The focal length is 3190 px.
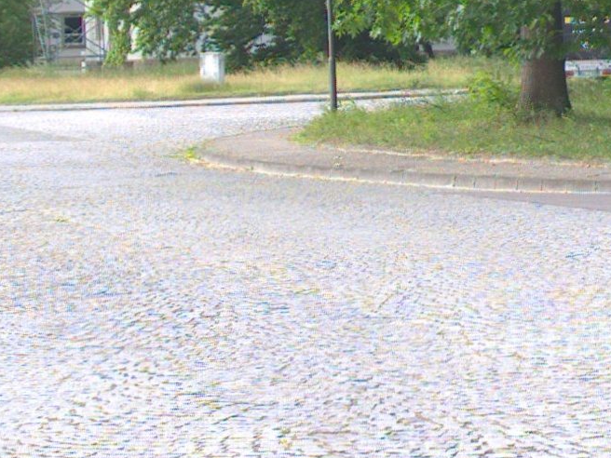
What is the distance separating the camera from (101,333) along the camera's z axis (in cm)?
1768

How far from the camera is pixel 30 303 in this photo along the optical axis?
66.6ft

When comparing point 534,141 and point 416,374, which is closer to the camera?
point 416,374

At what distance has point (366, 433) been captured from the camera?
12113 mm

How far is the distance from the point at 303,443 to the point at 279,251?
11.3m

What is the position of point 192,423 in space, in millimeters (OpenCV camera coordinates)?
(-446, 761, 12683)

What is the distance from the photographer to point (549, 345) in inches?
615

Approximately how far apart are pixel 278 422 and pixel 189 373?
8.48 ft

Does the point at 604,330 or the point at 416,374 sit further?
the point at 604,330

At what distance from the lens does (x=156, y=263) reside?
896 inches

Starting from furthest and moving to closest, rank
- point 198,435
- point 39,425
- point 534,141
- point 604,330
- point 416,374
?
point 534,141 > point 604,330 > point 416,374 > point 39,425 > point 198,435

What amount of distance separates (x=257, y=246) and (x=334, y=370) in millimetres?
9059

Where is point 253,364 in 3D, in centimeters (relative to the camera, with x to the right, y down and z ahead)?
(-25, 65, 1545)

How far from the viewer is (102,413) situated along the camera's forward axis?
1348 cm

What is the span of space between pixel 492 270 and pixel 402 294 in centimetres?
161

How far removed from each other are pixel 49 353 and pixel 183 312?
191 centimetres

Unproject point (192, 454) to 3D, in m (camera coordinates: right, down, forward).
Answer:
(-0.41, 0.82, 11.70)

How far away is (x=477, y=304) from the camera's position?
17909 millimetres

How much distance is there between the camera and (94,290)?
20529 millimetres

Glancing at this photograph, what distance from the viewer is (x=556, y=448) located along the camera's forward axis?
1141cm

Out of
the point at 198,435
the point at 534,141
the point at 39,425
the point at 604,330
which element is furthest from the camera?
the point at 534,141

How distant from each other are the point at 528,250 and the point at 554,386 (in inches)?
328
